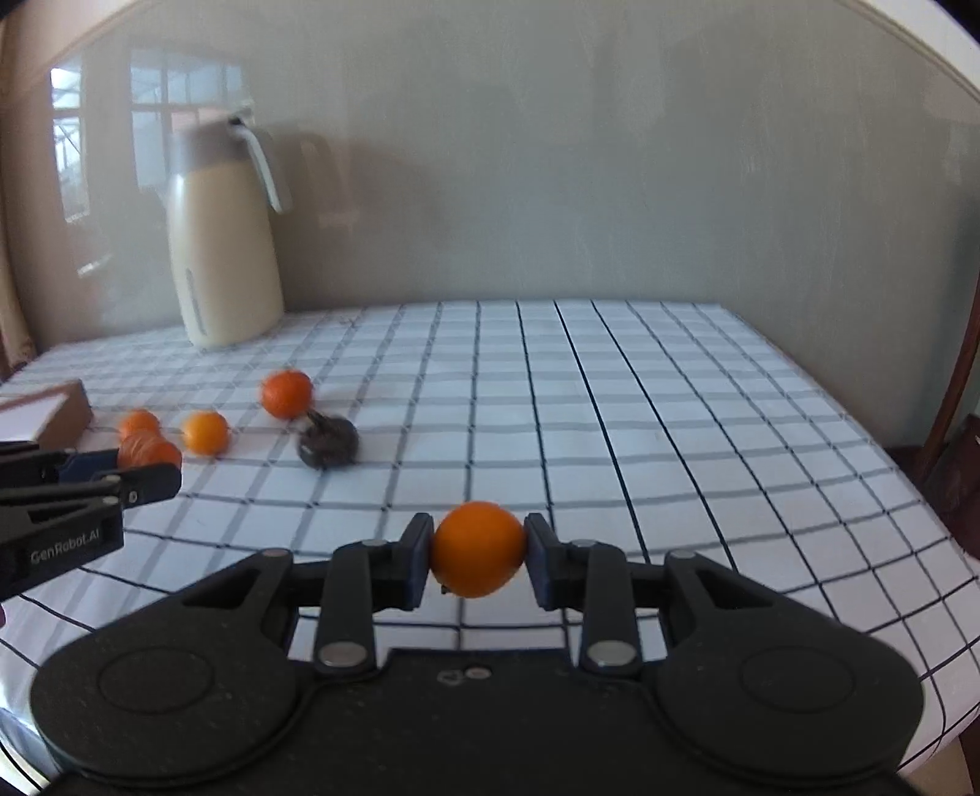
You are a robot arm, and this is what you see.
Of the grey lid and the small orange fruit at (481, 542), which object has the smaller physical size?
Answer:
the small orange fruit
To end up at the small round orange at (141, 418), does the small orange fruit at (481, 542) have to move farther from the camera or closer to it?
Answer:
farther
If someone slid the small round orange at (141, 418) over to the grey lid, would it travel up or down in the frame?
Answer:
up
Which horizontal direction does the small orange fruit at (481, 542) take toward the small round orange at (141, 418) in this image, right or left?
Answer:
left
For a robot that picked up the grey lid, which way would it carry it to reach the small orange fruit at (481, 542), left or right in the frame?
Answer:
right
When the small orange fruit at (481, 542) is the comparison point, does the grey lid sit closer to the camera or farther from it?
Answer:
farther
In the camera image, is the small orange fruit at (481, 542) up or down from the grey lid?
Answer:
down
